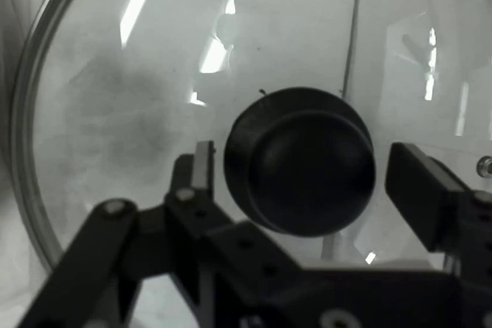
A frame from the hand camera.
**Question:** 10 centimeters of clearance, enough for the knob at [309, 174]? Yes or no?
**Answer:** Yes.

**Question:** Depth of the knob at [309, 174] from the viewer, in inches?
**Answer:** 6 inches.

